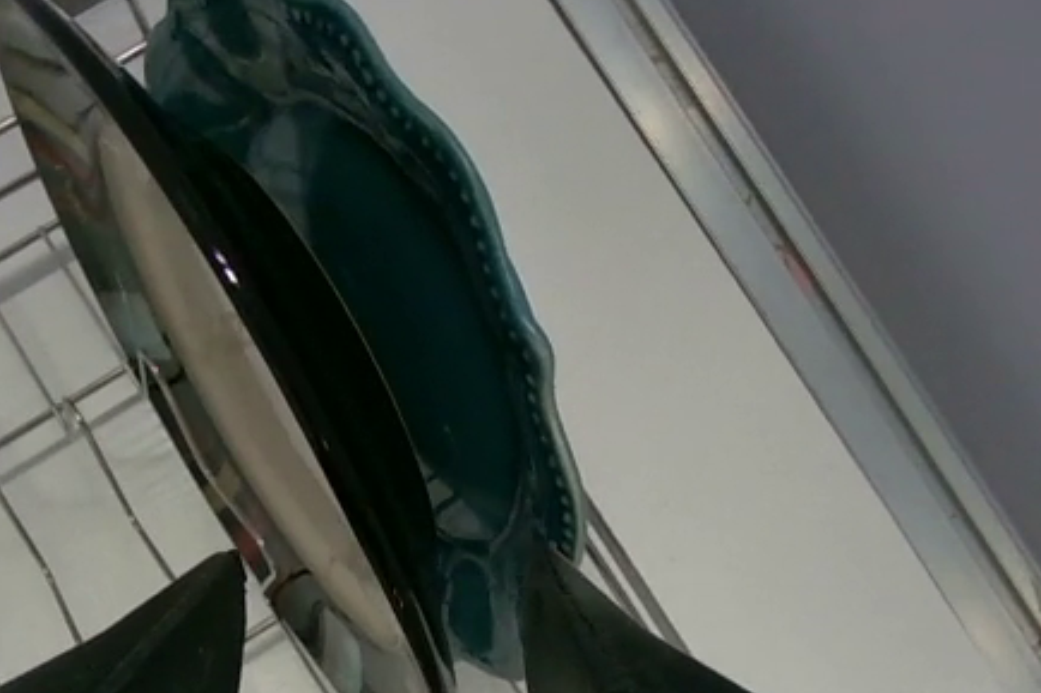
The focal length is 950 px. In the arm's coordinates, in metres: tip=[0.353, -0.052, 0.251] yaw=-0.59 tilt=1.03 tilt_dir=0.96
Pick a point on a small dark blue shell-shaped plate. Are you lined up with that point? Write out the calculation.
Small dark blue shell-shaped plate: at (262, 58)
Spot straight below the gripper: (392, 589)
Gap right in the image ≈ -0.026 m
Gap up in the image ≈ 0.118 m
Image right, in the arm's axes = (cos(yaw), sin(yaw)) = (cos(-0.59), sin(-0.59)) = (0.831, -0.556)
Image up, in the arm's axes = (-sin(yaw), cos(yaw)) = (0.556, 0.831)
Move = gap right * image right + gap up * image up = -0.026 * (0.831, -0.556) + 0.118 * (0.556, 0.831) = (0.044, 0.113) m
New position = tip + move = (0.353, -0.052) + (0.044, 0.113) = (0.397, 0.061) m
Length of the move = sqrt(0.044^2 + 0.113^2) = 0.121 m
Lined up (within 0.02 m)? 0.121 >= 0.02, so no
